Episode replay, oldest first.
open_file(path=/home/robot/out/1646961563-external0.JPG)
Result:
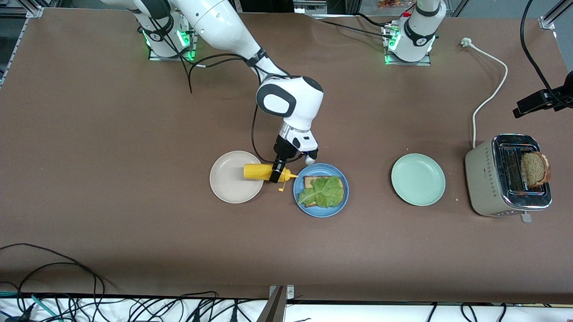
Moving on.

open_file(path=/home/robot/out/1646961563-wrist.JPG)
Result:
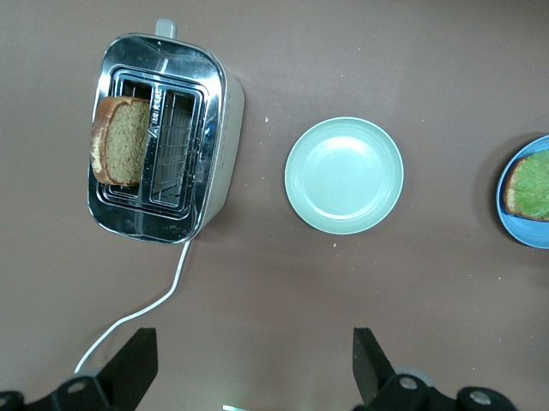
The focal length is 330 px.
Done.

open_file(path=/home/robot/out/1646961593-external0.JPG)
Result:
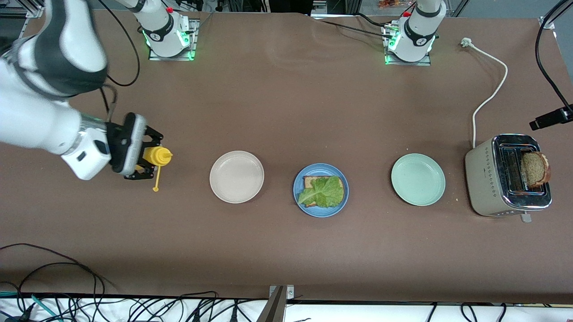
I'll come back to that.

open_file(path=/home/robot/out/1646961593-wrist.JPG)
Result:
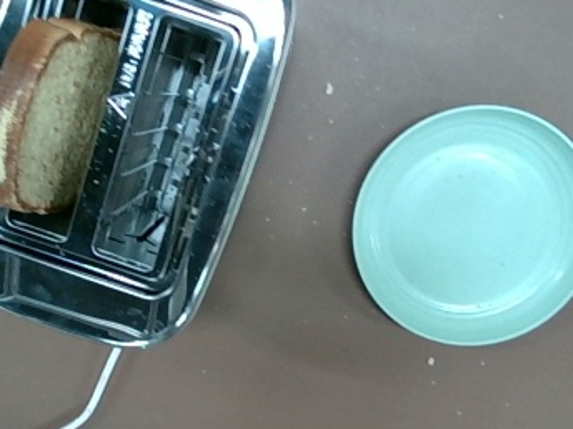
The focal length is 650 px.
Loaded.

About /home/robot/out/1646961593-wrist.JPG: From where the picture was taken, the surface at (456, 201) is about 0.539 m away.
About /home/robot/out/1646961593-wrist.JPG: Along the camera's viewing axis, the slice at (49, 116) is 0.331 m out.
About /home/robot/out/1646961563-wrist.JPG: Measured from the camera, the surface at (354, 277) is 0.619 m away.
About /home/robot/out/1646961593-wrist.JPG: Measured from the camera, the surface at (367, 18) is 0.519 m away.
